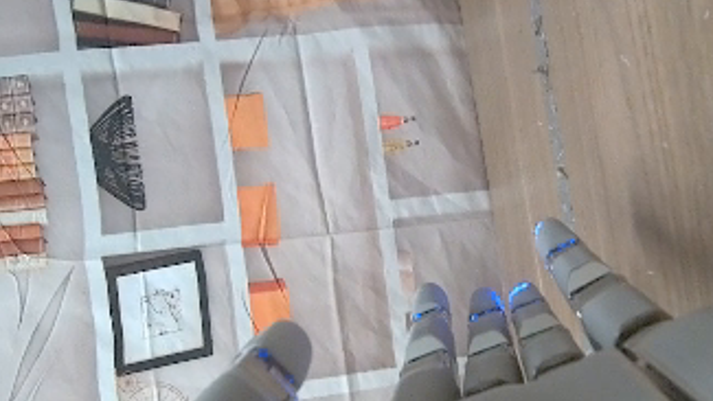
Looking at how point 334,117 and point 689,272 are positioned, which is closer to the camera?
point 689,272

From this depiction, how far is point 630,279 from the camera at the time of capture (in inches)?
7.98

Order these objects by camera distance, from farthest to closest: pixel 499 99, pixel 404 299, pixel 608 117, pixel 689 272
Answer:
1. pixel 404 299
2. pixel 499 99
3. pixel 608 117
4. pixel 689 272

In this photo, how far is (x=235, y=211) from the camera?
1.844ft

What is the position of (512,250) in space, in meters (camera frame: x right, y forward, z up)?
(0.151, 0.455, -0.044)

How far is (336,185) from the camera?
0.56 meters

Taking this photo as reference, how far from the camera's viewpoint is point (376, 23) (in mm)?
575

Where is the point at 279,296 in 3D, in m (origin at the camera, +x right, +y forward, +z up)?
(-0.076, 0.542, -0.096)

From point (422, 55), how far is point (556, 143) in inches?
11.85

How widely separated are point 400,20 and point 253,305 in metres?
0.33

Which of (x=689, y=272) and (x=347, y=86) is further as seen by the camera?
(x=347, y=86)

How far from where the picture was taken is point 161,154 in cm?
58.2

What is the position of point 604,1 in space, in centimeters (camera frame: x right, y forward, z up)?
(10.6, 20.4, 7.9)

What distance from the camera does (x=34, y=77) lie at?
60.9 cm

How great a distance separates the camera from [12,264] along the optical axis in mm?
578

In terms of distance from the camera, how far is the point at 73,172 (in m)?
0.59

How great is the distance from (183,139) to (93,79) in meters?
0.10

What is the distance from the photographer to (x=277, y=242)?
1.810 ft

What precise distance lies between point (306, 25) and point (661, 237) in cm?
48.1

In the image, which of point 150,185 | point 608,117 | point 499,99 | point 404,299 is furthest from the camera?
point 150,185

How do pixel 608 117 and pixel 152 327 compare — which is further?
pixel 152 327

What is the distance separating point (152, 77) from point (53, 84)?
9.6 centimetres

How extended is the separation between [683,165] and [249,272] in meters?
0.46
